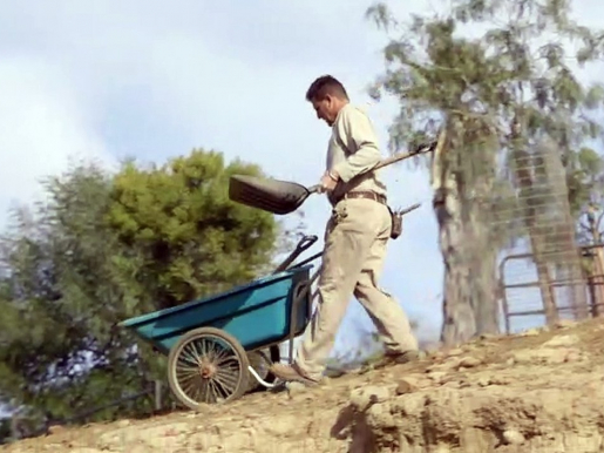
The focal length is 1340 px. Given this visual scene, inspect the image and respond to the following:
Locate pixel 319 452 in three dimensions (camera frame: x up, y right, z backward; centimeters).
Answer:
(-117, 9, -696)

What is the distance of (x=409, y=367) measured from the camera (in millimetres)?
7803

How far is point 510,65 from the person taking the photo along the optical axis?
21.2 metres

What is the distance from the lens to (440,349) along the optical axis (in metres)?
8.47

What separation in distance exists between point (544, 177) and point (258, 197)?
6660 mm

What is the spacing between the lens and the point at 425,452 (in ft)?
20.1

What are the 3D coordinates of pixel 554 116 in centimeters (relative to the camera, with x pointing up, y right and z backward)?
(173, 397, -2114)

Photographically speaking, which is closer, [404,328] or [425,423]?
[425,423]

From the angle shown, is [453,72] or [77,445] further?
[453,72]

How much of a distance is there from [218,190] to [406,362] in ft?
44.5

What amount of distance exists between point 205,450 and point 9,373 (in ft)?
49.2

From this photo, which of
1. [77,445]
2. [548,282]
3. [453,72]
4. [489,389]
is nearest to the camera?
[489,389]

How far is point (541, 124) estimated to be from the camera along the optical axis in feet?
68.5

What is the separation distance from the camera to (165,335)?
8.63m

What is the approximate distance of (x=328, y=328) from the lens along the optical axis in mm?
7993

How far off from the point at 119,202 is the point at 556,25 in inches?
301

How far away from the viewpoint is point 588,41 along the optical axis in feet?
70.0

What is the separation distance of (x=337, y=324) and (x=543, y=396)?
232cm

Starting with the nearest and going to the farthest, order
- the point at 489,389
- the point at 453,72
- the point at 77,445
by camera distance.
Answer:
the point at 489,389 → the point at 77,445 → the point at 453,72

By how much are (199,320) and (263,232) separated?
12.8 meters

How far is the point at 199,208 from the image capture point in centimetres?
2128

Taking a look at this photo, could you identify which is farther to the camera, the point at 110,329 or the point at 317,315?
the point at 110,329

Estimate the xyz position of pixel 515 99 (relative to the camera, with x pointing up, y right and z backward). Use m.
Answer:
(2.00, 3.35, -21.04)
